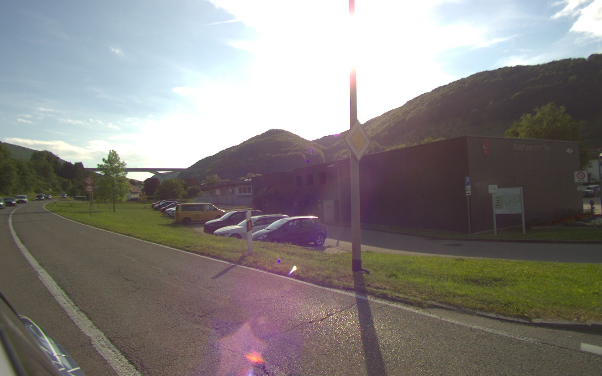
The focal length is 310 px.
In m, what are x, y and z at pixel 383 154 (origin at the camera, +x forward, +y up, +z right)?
(24.46, 2.50, 6.84)

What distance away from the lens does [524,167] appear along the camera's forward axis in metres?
21.2

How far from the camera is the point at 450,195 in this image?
19510mm

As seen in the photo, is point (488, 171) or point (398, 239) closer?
point (398, 239)

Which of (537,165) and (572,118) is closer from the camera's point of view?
(537,165)

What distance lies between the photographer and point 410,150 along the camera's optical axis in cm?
2208

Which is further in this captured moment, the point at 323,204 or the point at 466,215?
the point at 323,204

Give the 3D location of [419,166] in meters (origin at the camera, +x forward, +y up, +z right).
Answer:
(21.47, 1.33, 8.42)

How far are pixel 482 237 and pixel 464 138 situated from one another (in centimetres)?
589

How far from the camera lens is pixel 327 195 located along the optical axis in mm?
31560

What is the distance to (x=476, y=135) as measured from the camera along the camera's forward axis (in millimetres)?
18601

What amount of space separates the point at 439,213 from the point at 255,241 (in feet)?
41.3

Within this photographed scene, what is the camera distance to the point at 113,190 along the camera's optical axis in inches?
1613

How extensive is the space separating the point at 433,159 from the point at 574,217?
7989 mm

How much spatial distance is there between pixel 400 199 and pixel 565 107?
42.6 metres

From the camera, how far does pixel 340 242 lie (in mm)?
16963

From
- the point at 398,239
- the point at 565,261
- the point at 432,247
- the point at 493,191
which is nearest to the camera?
the point at 565,261

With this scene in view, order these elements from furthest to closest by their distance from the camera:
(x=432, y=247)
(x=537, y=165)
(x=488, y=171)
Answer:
(x=537, y=165), (x=488, y=171), (x=432, y=247)

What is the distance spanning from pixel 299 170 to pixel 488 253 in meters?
26.0

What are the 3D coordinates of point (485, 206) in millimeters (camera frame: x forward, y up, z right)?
(18851, -1173, 11391)

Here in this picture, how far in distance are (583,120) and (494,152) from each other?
41631 mm

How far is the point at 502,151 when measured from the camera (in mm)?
20075

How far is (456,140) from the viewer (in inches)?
746
